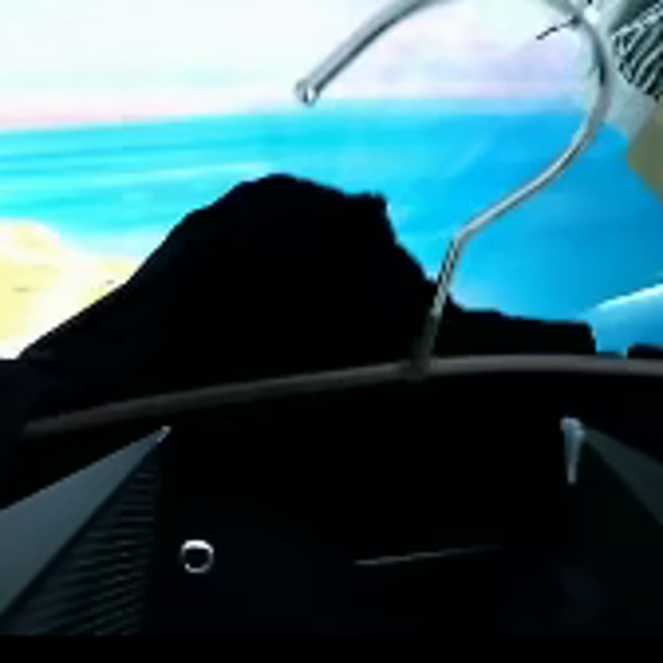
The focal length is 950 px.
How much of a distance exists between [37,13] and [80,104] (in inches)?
3.49

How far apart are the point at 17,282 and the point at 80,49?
0.218m

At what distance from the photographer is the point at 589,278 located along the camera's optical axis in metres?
0.903

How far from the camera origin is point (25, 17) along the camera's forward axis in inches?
29.41

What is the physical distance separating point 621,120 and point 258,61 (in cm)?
42.2

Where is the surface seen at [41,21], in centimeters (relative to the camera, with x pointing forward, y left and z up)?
(75.3, 23.0, 24.6)

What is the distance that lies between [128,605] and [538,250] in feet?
2.664

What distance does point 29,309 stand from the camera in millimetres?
653

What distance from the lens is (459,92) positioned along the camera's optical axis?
930 mm

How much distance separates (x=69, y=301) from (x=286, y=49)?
330mm

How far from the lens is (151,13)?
804 mm

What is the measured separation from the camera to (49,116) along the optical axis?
2.354 ft

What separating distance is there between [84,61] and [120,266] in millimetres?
181

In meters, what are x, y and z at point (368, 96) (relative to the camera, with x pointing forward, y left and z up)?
(0.874, -0.035, 0.217)

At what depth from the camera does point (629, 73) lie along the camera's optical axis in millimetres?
999

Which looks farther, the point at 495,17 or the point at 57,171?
the point at 495,17

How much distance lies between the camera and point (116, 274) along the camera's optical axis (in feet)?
2.273

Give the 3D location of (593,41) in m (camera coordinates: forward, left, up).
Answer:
(1.000, -0.279, 0.309)

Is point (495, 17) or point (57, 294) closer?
point (57, 294)

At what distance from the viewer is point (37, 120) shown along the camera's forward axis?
28.03 inches

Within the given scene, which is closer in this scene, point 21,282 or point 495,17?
point 21,282
